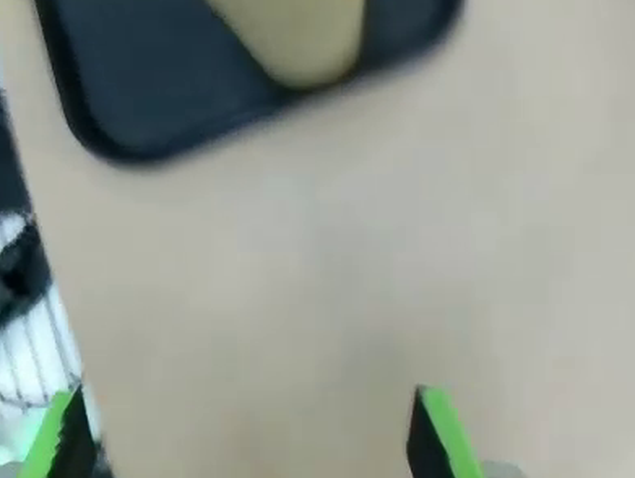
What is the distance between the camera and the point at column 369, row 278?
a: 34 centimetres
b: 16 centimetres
a
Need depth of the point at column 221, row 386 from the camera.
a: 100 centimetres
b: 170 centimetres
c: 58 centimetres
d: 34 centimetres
d
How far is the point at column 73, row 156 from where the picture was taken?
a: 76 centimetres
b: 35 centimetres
b
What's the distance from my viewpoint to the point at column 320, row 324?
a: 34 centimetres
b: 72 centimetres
a
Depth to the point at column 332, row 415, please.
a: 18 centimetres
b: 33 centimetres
b
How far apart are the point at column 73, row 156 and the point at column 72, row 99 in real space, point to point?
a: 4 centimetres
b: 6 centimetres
a
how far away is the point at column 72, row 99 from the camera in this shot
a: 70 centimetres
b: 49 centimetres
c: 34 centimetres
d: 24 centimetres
c
